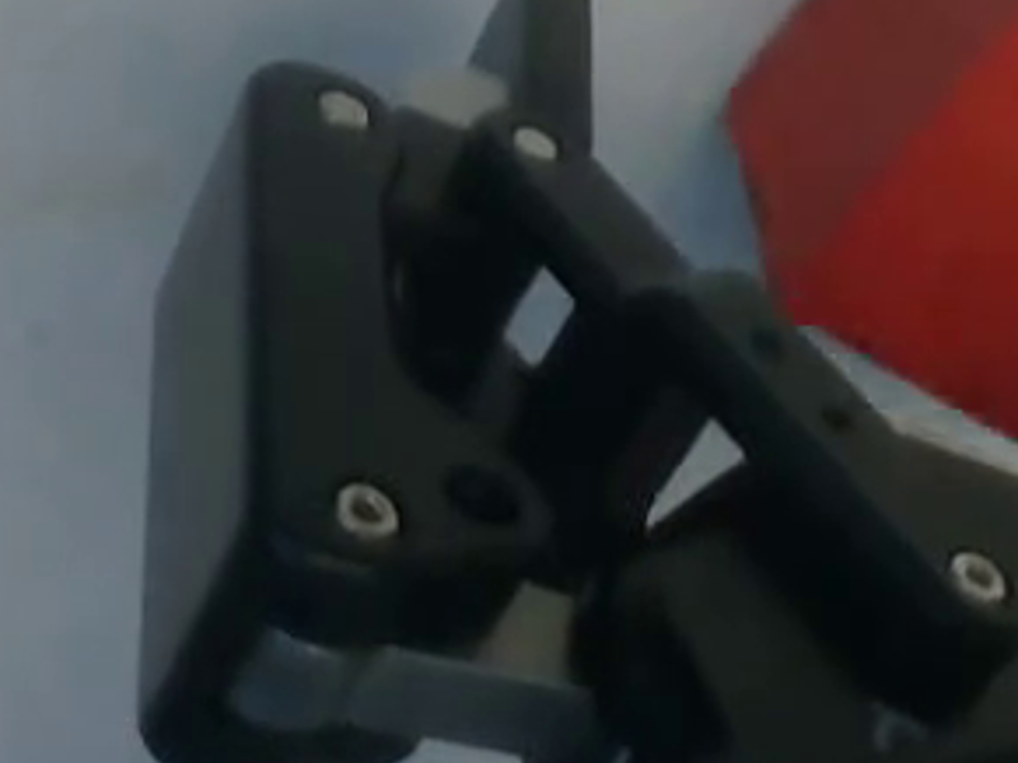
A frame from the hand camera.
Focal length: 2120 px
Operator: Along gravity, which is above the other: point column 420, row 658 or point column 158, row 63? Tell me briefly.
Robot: Point column 420, row 658 is higher.
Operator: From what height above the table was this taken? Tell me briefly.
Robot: It's 24 centimeters up.
